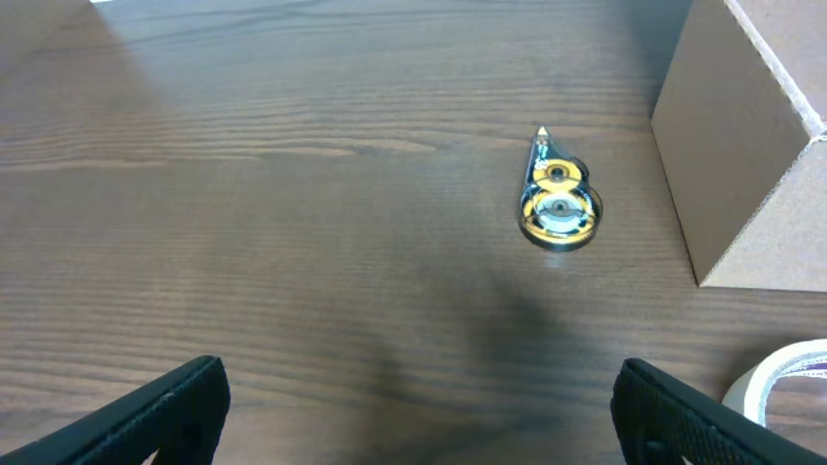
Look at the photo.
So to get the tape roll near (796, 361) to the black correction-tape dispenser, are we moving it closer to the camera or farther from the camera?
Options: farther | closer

farther

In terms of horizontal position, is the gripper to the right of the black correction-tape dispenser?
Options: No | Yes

No

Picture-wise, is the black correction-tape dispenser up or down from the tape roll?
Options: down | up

up

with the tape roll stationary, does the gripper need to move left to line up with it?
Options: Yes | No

No

